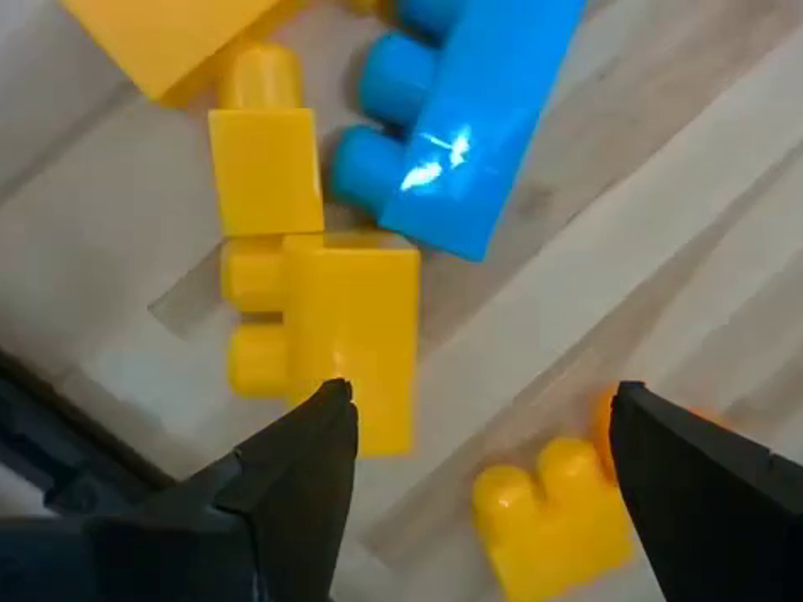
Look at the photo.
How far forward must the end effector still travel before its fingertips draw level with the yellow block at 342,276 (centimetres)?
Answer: 4.9 centimetres.
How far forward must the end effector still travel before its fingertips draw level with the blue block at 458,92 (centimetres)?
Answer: 9.1 centimetres.
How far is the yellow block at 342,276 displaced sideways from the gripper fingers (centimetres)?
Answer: 3.6 centimetres to the left.
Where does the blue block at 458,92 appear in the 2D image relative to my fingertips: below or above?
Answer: Above.
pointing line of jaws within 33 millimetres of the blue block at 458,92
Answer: No.
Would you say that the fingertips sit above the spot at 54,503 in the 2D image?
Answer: Yes.
